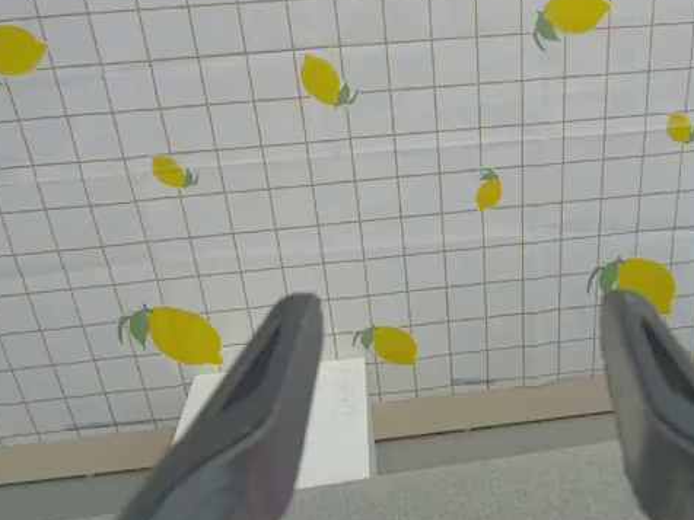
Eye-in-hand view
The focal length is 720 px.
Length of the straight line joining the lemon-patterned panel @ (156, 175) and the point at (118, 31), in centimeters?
15 cm
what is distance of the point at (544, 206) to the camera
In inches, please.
33 in
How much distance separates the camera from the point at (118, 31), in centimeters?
75 cm
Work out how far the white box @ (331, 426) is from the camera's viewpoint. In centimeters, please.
81 cm
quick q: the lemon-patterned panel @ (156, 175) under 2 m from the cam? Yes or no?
Yes
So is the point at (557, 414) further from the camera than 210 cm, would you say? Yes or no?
No
